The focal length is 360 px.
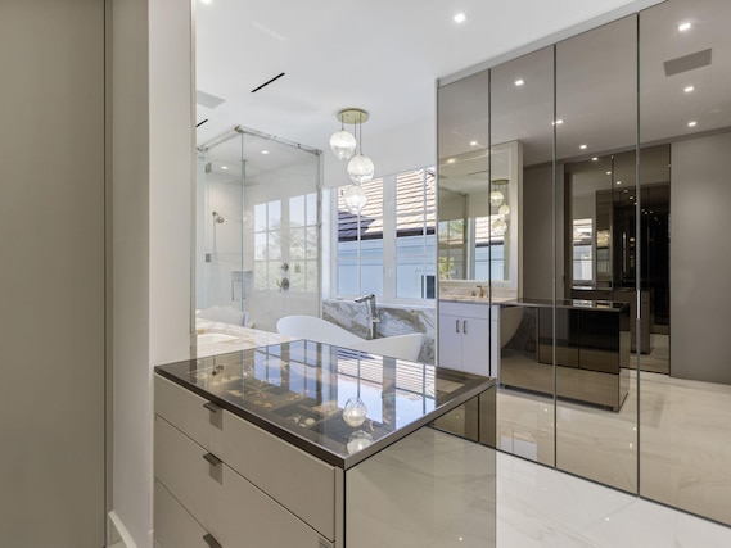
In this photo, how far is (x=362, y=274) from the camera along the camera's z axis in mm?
4793

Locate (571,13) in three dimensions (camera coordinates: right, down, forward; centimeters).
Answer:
(128, -163, 225)

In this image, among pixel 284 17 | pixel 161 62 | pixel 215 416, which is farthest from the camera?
pixel 284 17

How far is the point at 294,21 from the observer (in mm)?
2348

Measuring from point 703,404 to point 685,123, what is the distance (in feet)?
5.01

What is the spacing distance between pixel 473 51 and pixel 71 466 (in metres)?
3.41

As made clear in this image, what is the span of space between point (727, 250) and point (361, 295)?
3.53m

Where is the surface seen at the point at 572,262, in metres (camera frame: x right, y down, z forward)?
(1.38, -0.08, 2.41)

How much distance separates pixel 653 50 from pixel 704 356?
5.67ft

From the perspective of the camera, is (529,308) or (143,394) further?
(529,308)

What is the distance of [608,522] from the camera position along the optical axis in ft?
5.84

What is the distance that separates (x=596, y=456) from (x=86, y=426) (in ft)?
9.09

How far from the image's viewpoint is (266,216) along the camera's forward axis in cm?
476

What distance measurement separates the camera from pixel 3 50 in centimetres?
132

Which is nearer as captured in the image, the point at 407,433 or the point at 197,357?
the point at 407,433

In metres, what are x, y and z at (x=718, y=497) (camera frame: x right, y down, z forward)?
(1.78, 1.12, 1.82)

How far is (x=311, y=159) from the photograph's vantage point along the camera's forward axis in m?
5.01

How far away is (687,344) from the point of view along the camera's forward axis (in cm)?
203

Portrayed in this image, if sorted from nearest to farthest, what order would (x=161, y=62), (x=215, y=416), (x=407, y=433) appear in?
1. (x=407, y=433)
2. (x=215, y=416)
3. (x=161, y=62)

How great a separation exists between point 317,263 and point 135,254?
3604 mm

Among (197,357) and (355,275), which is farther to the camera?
(355,275)

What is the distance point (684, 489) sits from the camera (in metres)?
1.91

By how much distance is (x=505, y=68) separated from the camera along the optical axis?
267cm
